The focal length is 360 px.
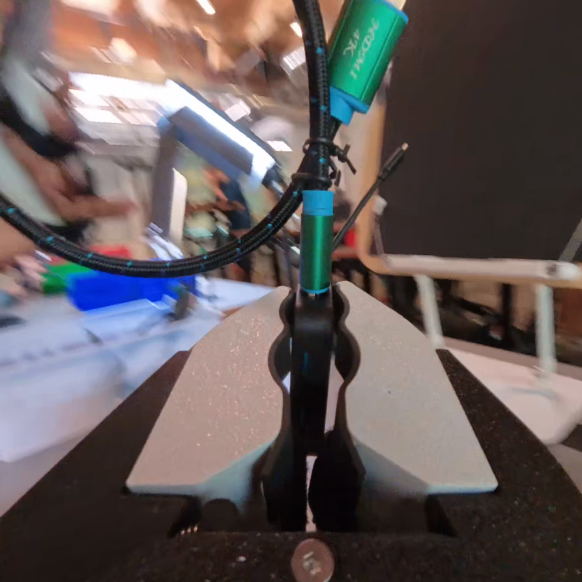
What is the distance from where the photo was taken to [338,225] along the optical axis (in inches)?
111.01

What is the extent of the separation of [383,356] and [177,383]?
5.0cm

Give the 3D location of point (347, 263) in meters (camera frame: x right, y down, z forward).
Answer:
(0.403, -0.183, 2.466)

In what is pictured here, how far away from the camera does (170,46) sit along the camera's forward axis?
497.8cm

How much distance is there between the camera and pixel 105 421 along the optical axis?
0.251 ft

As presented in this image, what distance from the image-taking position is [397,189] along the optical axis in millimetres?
474

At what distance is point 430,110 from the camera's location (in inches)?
17.42

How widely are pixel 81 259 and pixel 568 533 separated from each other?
0.135m

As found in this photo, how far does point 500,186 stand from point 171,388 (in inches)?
15.59

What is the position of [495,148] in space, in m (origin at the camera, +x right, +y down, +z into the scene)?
(0.217, -0.149, 0.375)

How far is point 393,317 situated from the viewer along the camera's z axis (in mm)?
106

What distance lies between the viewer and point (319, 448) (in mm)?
117

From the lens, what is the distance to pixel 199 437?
2.82 inches

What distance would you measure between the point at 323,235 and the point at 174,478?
79mm

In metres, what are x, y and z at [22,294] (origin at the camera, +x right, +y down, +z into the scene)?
(-0.912, 0.019, 1.333)

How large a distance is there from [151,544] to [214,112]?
1.004 metres

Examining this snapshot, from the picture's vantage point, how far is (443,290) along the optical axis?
7.711 ft
